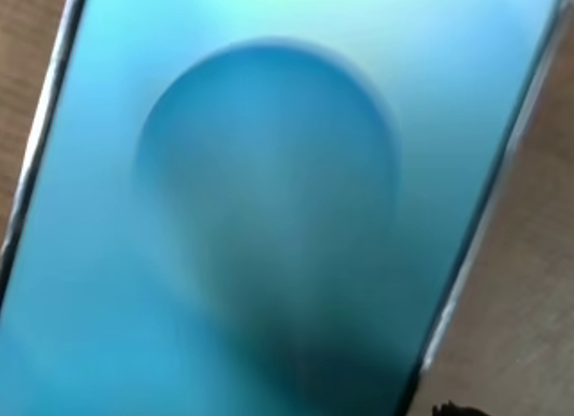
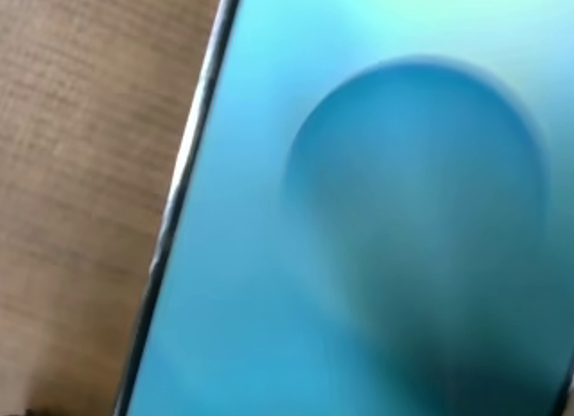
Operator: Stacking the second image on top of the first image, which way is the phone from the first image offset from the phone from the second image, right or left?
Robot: left
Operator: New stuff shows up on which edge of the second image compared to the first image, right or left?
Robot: left
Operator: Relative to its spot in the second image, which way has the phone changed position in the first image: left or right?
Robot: left
